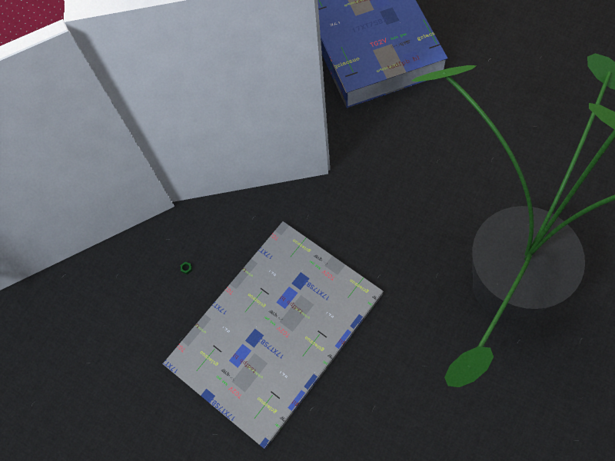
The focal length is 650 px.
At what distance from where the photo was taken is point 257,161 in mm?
787

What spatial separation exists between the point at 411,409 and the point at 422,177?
291mm

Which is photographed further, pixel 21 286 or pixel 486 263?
pixel 21 286

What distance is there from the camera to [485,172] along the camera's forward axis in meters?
0.831

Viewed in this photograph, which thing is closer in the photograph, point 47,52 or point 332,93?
point 47,52

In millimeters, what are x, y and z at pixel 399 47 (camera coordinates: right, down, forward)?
(123, -245, 872)

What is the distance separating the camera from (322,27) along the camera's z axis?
894mm

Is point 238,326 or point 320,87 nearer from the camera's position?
point 320,87

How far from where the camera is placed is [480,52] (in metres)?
0.903

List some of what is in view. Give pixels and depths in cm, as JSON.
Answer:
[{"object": "book", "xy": [273, 333], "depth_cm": 75.6}]

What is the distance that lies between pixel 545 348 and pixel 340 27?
493 mm

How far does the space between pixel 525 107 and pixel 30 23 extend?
1.477 metres

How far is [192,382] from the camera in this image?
0.740 meters

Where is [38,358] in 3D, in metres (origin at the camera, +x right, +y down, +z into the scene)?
(-0.321, 0.152, 0.775)

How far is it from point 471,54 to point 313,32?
0.387 m

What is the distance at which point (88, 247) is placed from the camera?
32.39 inches

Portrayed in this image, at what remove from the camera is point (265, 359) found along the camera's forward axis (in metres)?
0.744

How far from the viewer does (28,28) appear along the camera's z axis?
5.916 ft
